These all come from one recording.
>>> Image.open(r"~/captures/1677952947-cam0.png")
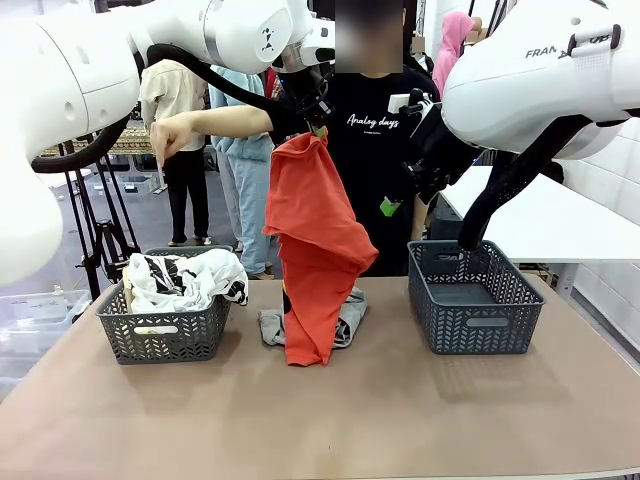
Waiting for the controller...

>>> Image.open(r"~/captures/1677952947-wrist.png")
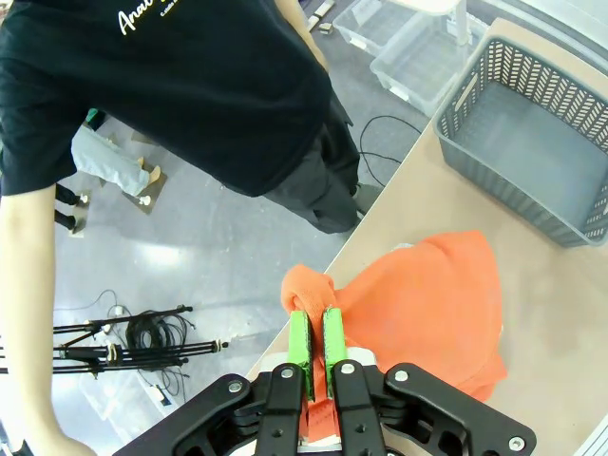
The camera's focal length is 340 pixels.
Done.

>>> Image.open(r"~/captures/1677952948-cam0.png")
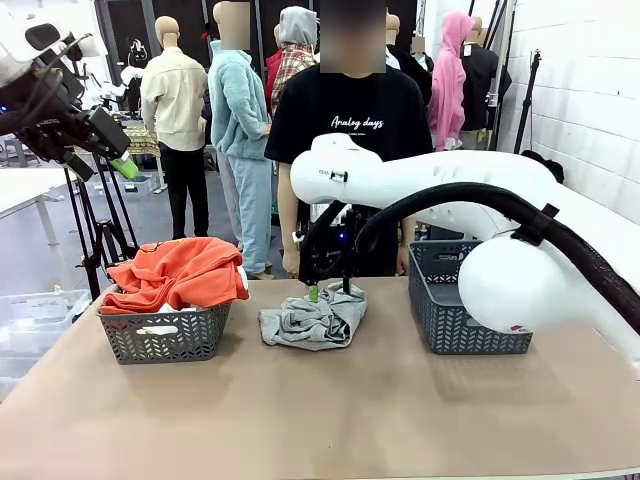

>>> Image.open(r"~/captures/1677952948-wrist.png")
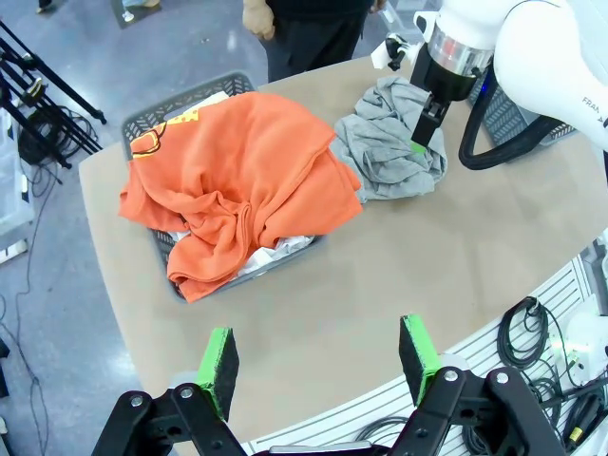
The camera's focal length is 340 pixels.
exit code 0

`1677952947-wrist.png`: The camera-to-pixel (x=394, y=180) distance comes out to 0.58 meters.
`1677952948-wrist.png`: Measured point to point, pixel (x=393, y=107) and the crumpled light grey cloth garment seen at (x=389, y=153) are 0.11 meters apart.
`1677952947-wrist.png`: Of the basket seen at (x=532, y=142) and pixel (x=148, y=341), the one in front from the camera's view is the basket seen at (x=532, y=142).
